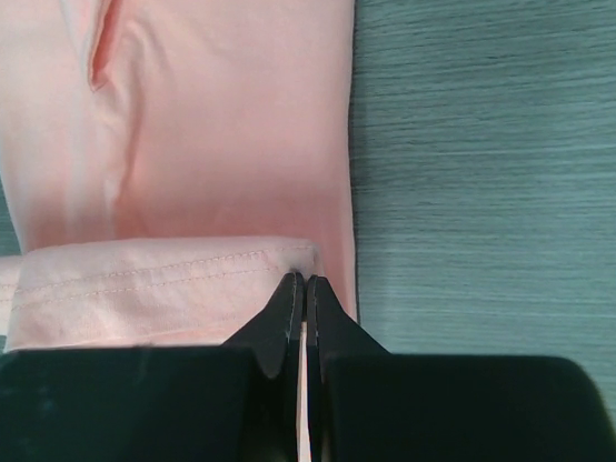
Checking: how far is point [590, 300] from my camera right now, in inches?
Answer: 7.2
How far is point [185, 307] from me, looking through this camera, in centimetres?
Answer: 16.5
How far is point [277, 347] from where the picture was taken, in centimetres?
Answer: 8.4
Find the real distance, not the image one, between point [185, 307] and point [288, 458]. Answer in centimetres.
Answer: 10.3
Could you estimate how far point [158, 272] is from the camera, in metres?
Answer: 0.168
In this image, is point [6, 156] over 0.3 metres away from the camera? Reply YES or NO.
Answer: NO.
